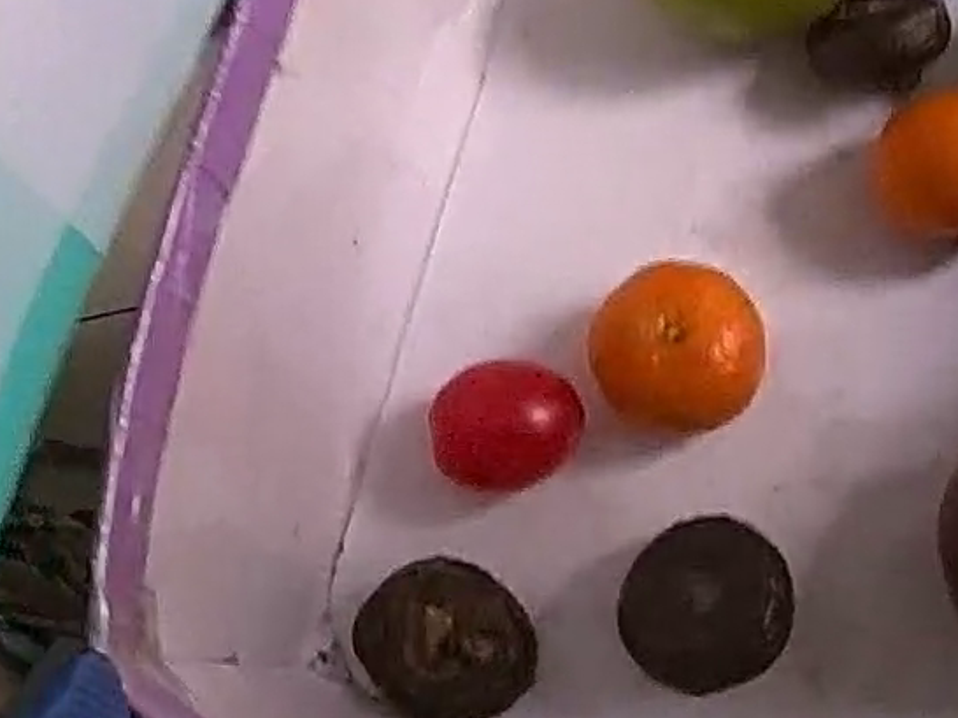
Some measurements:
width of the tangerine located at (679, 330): 38 mm
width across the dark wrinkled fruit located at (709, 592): 36 mm
